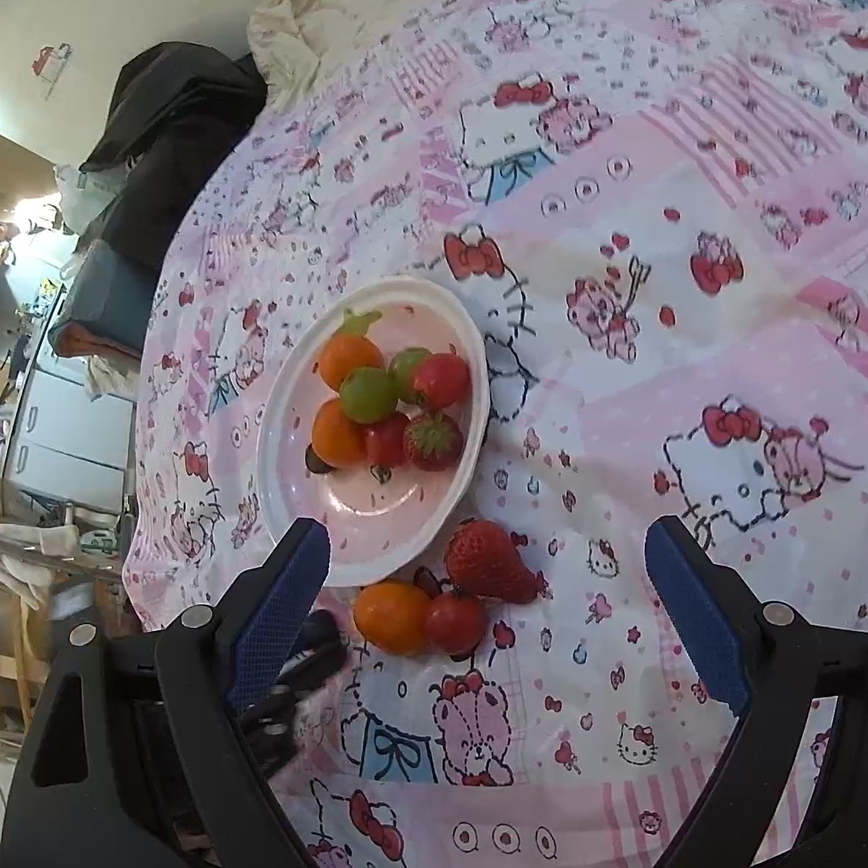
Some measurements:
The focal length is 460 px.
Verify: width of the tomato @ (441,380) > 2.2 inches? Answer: No.
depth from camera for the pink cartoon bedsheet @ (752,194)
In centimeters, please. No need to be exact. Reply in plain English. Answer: The estimated depth of the pink cartoon bedsheet @ (752,194) from the camera is 17 centimeters.
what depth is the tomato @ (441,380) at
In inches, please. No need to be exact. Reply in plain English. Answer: The z-distance from the camera to the tomato @ (441,380) is 9 inches.
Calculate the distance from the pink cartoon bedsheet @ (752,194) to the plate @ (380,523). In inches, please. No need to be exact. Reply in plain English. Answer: The straight-line distance between the pink cartoon bedsheet @ (752,194) and the plate @ (380,523) is 11 inches.
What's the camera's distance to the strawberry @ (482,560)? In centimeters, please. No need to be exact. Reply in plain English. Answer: Measured from the camera, the strawberry @ (482,560) is 19 centimeters away.
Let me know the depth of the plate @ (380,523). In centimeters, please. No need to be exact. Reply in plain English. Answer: The plate @ (380,523) lies at roughly 26 centimeters from the camera.
